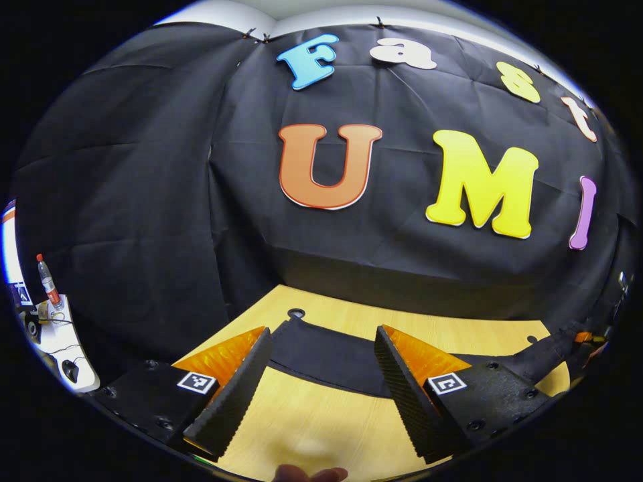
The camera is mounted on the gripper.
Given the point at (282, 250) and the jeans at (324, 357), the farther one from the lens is the point at (282, 250).
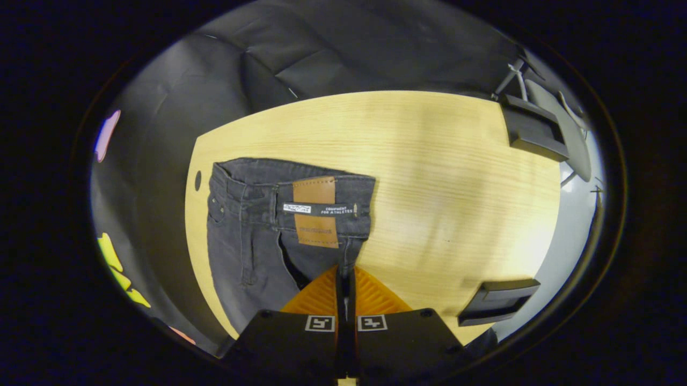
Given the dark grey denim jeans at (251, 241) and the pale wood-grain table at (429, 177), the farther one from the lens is the dark grey denim jeans.
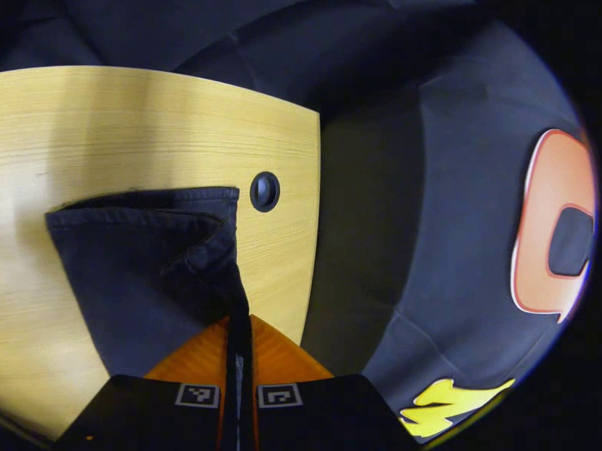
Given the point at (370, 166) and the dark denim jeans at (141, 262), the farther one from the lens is the point at (370, 166).
